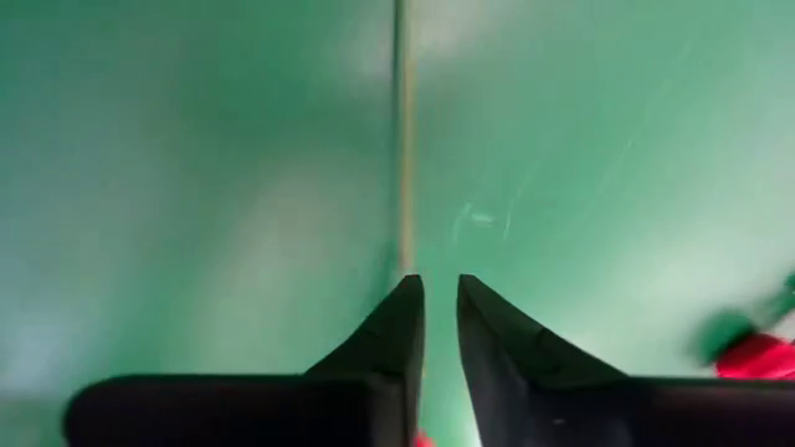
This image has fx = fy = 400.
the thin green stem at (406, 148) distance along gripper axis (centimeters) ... 5.4
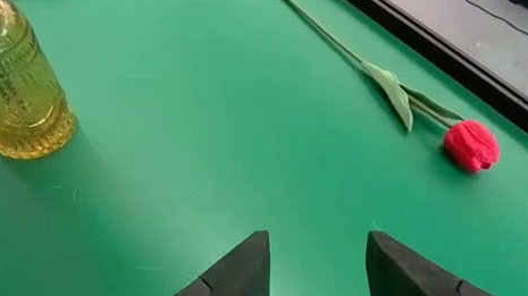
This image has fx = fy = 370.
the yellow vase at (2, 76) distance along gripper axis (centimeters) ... 13.4
